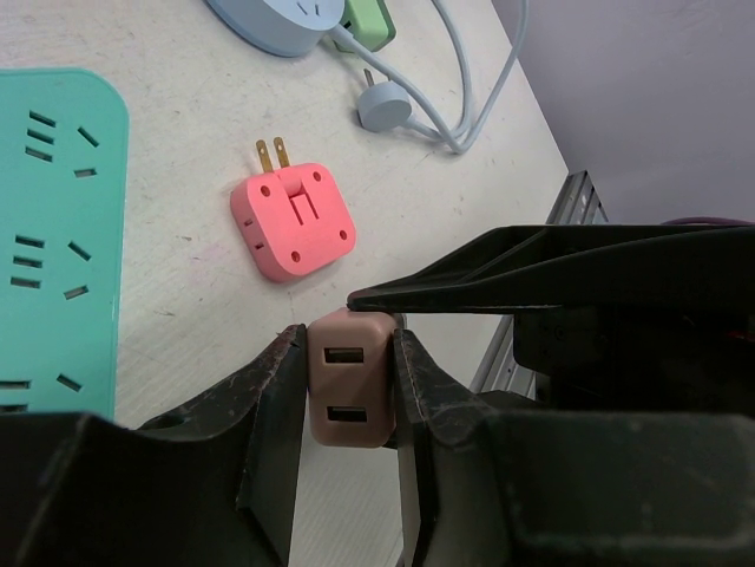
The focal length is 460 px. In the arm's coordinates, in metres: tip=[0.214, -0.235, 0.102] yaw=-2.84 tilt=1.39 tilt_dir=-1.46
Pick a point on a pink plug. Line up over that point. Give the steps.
Pink plug: pixel (289, 212)
Spot straight below the gripper: (352, 340)
Error right in the picture ≈ 0.018 m, after correcting for the viewing angle (in raw pixels, the point is left of the landing spot)
Error up in the picture ≈ 0.087 m
Picture right, in the arm's axes = (cos(yaw), sin(yaw)) = (cos(-2.84), sin(-2.84)) = (-0.955, -0.297)
Picture up, in the arm's axes = (-sin(yaw), cos(yaw)) = (0.297, -0.955)
Move = error right * picture right + error up * picture up = 0.018 * (-0.955, -0.297) + 0.087 * (0.297, -0.955) = (0.009, -0.088) m
Goal = tip + move = (0.214, -0.235) + (0.009, -0.088) = (0.223, -0.323) m
Distance to move = sqrt(0.009^2 + (-0.088)^2) = 0.088 m
Lined up before moving (within 0.02 m)? 0.088 >= 0.02, so no
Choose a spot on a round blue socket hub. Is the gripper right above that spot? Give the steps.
Round blue socket hub: pixel (284, 28)
Spot straight below the gripper: (352, 340)
Error right in the picture ≈ -0.005 m
Error up in the picture ≈ 0.193 m
Picture right, in the arm's axes = (cos(yaw), sin(yaw)) = (cos(-2.84), sin(-2.84)) = (-0.955, -0.297)
Picture up, in the arm's axes = (-sin(yaw), cos(yaw)) = (0.297, -0.955)
Move = error right * picture right + error up * picture up = -0.005 * (-0.955, -0.297) + 0.193 * (0.297, -0.955) = (0.062, -0.183) m
Goal = tip + move = (0.214, -0.235) + (0.062, -0.183) = (0.276, -0.418) m
Distance to move = sqrt(0.062^2 + (-0.183)^2) = 0.193 m
Lined up (within 0.02 m)? 0.193 >= 0.02, so no
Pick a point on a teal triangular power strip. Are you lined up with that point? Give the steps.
Teal triangular power strip: pixel (64, 118)
Spot straight below the gripper: (352, 340)
Error right in the picture ≈ -0.086 m
Error up in the picture ≈ 0.067 m
Picture right, in the arm's axes = (cos(yaw), sin(yaw)) = (cos(-2.84), sin(-2.84)) = (-0.955, -0.297)
Picture up, in the arm's axes = (-sin(yaw), cos(yaw)) = (0.297, -0.955)
Move = error right * picture right + error up * picture up = -0.086 * (-0.955, -0.297) + 0.067 * (0.297, -0.955) = (0.102, -0.038) m
Goal = tip + move = (0.214, -0.235) + (0.102, -0.038) = (0.316, -0.273) m
Distance to move = sqrt(0.102^2 + (-0.038)^2) = 0.109 m
Lined up (within 0.02 m)? 0.109 >= 0.02, so no
